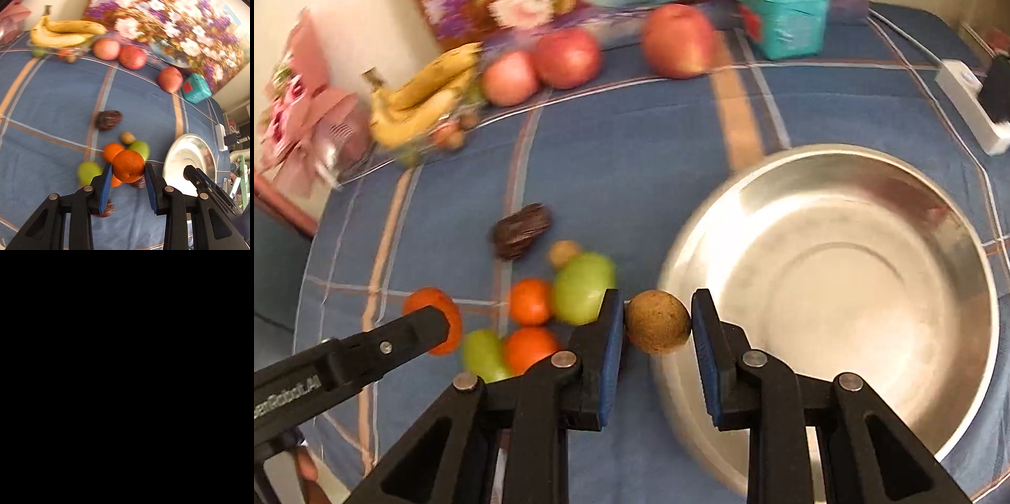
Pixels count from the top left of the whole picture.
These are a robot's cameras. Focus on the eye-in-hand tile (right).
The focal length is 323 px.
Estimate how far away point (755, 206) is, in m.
0.211
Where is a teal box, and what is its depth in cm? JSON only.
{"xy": [784, 13], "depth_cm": 24.3}
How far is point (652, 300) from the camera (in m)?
0.121
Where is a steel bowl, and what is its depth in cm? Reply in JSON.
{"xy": [840, 276], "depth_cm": 19.0}
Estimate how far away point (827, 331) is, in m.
0.176
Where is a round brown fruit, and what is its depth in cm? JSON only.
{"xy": [659, 321], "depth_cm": 11.6}
